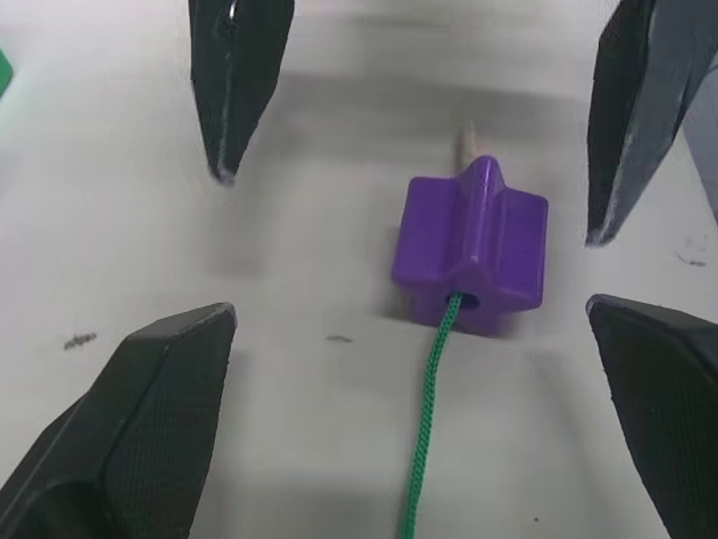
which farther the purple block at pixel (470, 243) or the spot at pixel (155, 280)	the spot at pixel (155, 280)
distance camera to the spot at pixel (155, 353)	7.1 centimeters
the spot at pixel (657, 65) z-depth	8.5 centimeters
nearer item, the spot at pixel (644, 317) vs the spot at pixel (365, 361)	the spot at pixel (644, 317)
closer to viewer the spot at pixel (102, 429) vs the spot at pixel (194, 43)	the spot at pixel (102, 429)
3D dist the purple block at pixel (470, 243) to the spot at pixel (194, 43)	6.6 centimeters
